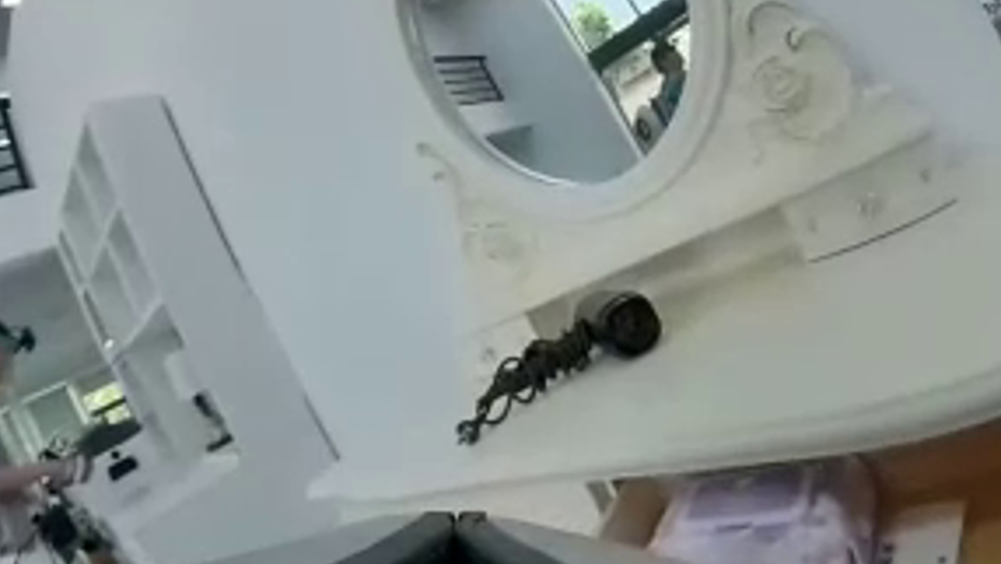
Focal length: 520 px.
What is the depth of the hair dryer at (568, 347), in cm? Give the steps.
Real size ≈ 22.1 cm
Edge pixels: (480, 395), (650, 305)
Apparent size = √((650 - 480)² + (395 - 305)²) = 192 px
Depth = focal length × real size / apparent size = 520 × 22.1 / 192 = 59.9 cm
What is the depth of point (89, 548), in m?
1.424
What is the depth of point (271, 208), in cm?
130.8
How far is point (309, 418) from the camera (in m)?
1.479
